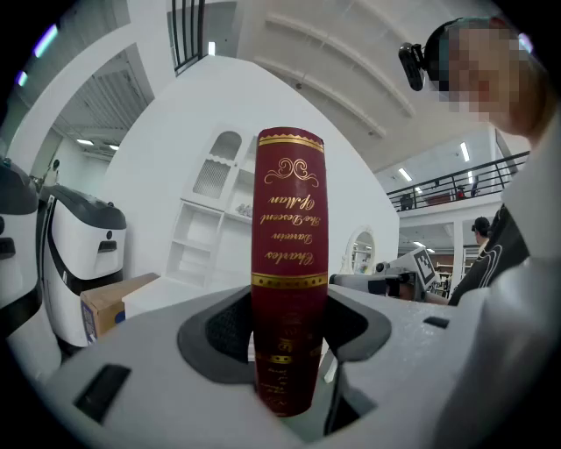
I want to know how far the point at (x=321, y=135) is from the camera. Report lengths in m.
1.46 metres.
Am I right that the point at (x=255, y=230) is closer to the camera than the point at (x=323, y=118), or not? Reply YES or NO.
YES.
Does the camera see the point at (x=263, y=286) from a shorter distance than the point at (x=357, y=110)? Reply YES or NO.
YES.
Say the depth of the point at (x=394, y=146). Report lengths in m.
3.07 metres.
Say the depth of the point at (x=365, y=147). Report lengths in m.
3.68 metres.
